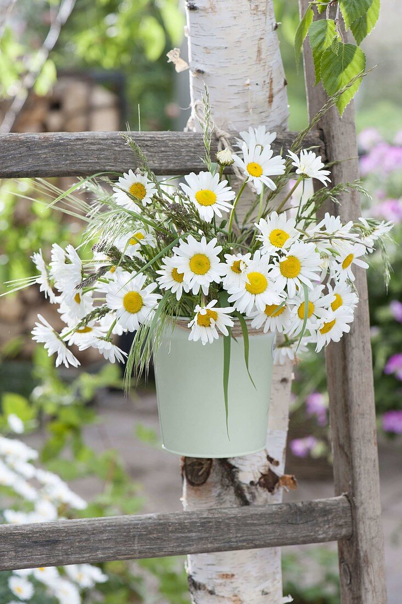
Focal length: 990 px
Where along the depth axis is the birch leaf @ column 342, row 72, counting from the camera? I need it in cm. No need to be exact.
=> 104 cm
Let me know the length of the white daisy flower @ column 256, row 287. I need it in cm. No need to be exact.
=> 6 cm
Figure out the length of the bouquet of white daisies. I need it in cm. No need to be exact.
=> 38 cm
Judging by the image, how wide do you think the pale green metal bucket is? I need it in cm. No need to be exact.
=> 13 cm
